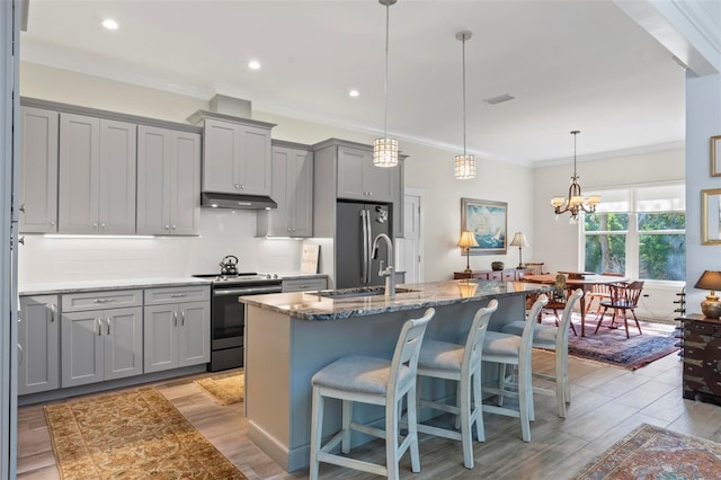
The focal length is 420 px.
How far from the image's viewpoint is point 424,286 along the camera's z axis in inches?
139

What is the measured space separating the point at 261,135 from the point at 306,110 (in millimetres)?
1024

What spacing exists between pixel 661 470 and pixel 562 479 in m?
0.65

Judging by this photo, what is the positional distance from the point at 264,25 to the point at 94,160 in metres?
1.99

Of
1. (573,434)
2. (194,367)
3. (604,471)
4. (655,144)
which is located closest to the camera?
(604,471)

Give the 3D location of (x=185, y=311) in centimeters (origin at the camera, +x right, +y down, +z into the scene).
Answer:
(-171, 70, 412)

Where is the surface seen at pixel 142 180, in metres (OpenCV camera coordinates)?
(-2.13, -0.58, 4.14)

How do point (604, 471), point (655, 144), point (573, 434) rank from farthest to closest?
point (655, 144), point (573, 434), point (604, 471)

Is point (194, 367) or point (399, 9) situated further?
point (194, 367)

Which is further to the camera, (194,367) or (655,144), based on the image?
(655,144)

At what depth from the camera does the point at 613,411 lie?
3.32 metres

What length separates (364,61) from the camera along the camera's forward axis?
413cm

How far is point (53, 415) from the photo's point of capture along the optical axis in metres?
3.19

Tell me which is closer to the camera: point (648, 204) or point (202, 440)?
point (202, 440)

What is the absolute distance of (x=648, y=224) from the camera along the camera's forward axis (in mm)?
7527

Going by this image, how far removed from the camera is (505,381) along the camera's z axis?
3.55 metres

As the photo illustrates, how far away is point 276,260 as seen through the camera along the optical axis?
539 centimetres

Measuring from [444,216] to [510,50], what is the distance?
152 inches

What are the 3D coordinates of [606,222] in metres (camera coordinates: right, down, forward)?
(4.68, -0.33, 8.05)

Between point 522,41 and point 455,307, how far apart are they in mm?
2381

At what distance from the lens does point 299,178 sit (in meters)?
5.26

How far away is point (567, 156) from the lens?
27.7 feet

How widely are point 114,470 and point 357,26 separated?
3.53 metres
